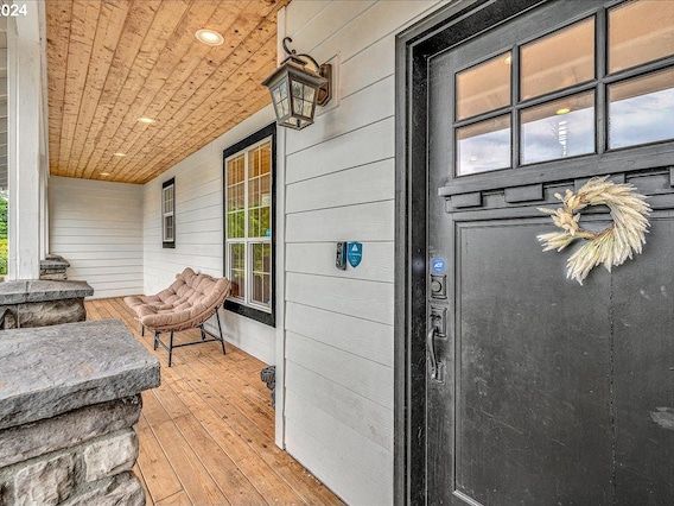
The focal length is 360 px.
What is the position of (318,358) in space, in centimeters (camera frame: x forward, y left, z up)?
(197, 10, -57)

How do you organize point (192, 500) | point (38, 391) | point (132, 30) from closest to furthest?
point (38, 391)
point (192, 500)
point (132, 30)

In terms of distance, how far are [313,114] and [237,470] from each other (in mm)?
2051

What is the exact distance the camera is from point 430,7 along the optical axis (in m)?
1.36

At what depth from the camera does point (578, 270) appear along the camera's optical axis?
3.43 feet

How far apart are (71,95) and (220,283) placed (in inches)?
91.1

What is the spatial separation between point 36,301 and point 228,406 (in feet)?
5.37

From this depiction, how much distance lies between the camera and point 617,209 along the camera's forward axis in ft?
3.15

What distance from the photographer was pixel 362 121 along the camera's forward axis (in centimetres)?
168

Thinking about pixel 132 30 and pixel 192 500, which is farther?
pixel 132 30

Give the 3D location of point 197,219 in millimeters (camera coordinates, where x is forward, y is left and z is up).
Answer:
(5603, 2113, 516)

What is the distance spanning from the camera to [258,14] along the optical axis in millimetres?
2256

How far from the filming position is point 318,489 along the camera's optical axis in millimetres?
1938

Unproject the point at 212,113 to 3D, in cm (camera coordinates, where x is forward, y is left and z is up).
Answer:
(403, 135, 153)

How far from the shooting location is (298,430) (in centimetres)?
217

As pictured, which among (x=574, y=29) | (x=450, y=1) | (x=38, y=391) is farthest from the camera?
(x=450, y=1)

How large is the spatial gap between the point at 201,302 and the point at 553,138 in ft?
13.2

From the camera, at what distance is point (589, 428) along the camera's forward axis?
3.44 ft

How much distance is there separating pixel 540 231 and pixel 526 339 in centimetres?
36

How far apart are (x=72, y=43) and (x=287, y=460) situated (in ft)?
10.4

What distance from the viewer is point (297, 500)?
1.87m

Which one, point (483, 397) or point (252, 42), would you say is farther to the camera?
point (252, 42)

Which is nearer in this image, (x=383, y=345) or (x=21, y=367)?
(x=21, y=367)
